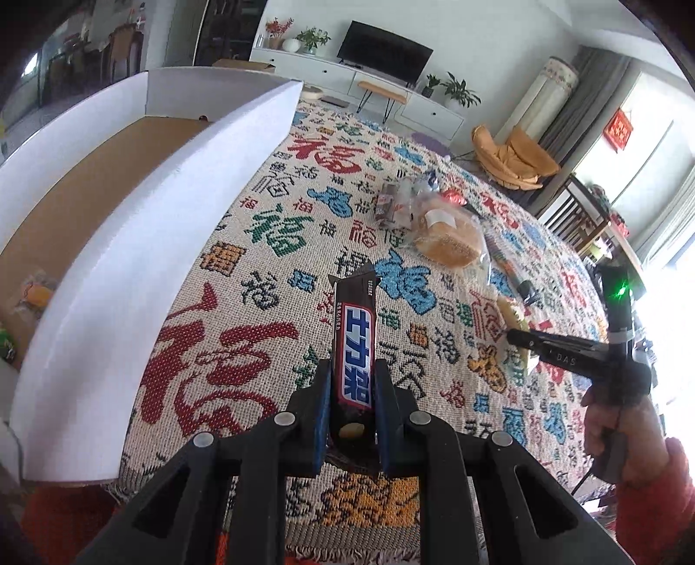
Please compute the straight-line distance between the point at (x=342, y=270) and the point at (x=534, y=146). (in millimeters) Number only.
2608
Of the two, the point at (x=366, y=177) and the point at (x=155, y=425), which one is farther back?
point at (x=366, y=177)
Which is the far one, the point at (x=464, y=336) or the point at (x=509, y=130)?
point at (x=509, y=130)
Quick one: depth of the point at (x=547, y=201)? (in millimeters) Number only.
1912
